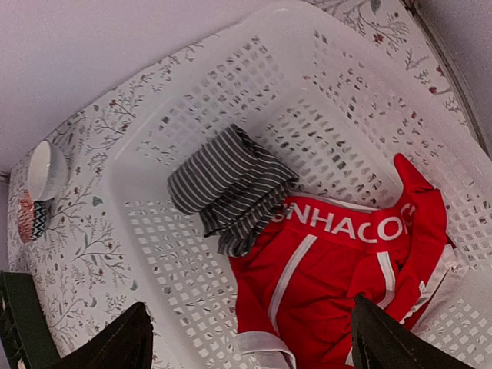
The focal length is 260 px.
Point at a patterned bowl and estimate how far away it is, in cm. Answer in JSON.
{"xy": [28, 217], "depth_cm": 45.9}
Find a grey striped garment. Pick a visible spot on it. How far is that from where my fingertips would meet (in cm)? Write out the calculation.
Where the fingertips would meet: at (250, 316), depth ≈ 9.3 cm
Grey striped garment: at (233, 182), depth ≈ 25.2 cm
Forward = object depth - fingertip depth = 25.2 - 9.3 = 15.9 cm
Right of the fingertips ≈ -1.5 cm
Down from the fingertips ≈ -5.3 cm
Total distance = √(forward² + right² + down²) = √(15.9² + (-1.5)² + (-5.3)²) = 16.8 cm
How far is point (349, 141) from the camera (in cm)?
25.2
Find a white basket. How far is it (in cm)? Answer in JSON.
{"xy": [313, 91], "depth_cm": 26.8}
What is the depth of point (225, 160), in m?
0.249
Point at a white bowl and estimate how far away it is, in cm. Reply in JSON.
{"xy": [41, 164], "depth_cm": 43.7}
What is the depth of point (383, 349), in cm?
6.7
